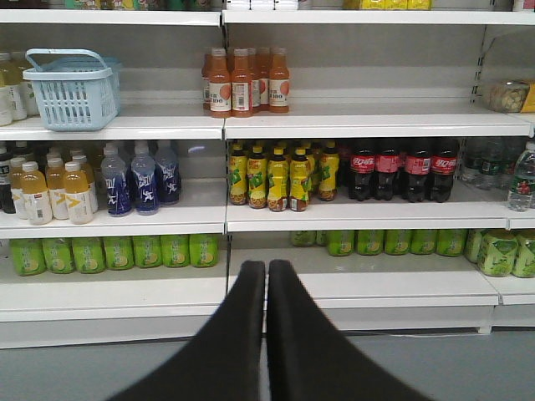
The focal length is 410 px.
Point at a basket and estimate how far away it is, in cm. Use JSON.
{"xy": [73, 93], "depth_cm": 105.5}
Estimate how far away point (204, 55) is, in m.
1.415
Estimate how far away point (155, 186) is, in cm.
130.3
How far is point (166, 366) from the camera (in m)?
0.067
